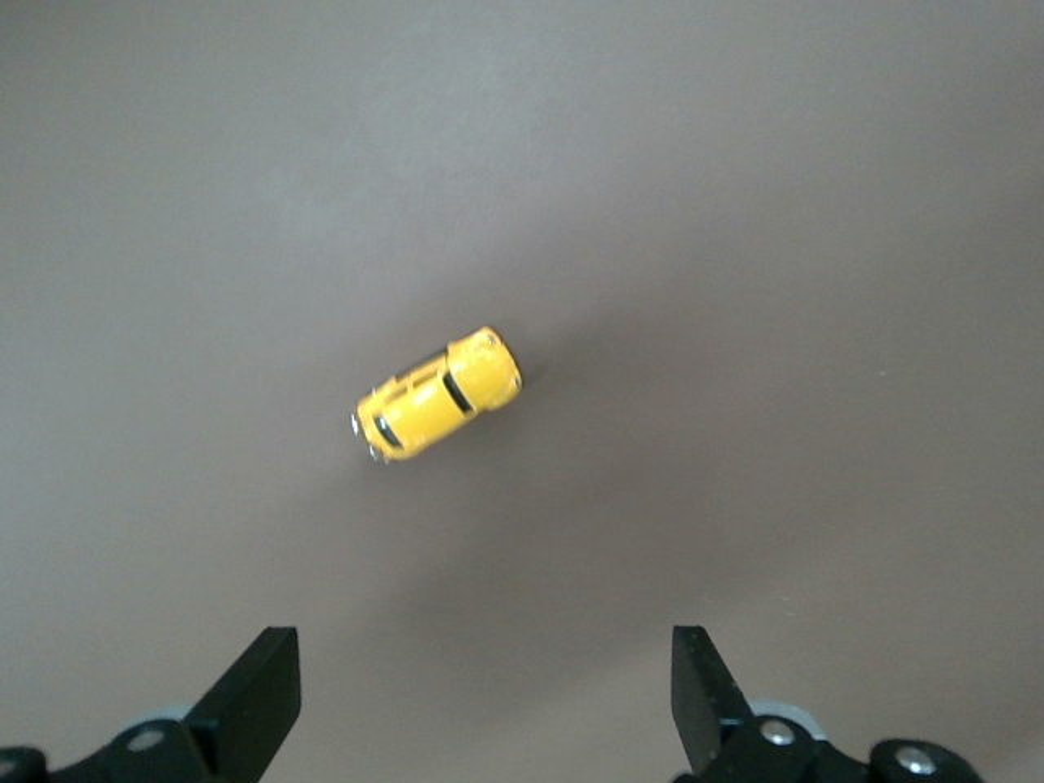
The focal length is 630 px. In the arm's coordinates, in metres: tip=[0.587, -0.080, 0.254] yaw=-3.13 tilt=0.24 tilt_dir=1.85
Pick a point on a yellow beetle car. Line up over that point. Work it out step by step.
Yellow beetle car: pixel (468, 379)
Spot straight below the gripper: (483, 383)
Gap right in the picture ~ -0.009 m
Gap up in the picture ~ 0.003 m
Picture right, in the arm's axes = (cos(yaw), sin(yaw)) = (cos(-3.13), sin(-3.13)) = (-1.000, -0.012)
Picture up, in the arm's axes = (-sin(yaw), cos(yaw)) = (0.012, -1.000)
Move = gap right * picture right + gap up * picture up = -0.009 * (-1.000, -0.012) + 0.003 * (0.012, -1.000) = (0.009, -0.003) m
Target = tip + move = (0.587, -0.080) + (0.009, -0.003) = (0.596, -0.083) m
Distance to move = sqrt(0.009**2 + (-0.003)**2) = 0.009 m
Lined up before moving (within 0.02 m)? 0.009 < 0.02, so yes
